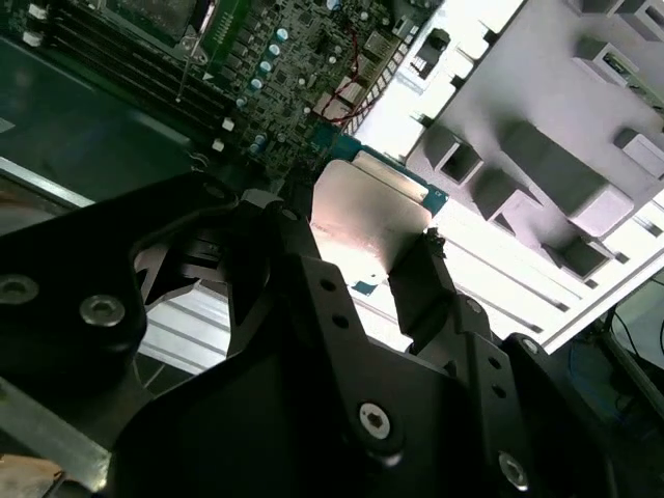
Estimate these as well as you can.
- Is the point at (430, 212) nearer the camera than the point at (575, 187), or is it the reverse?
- the point at (430, 212)
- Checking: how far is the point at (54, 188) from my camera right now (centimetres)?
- 21.0 cm
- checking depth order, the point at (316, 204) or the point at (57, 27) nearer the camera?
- the point at (316, 204)
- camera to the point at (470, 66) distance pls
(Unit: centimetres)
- 33.3 cm
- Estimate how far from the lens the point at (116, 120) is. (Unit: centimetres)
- 31.2 cm
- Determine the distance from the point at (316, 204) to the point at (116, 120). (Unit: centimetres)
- 24.8 cm
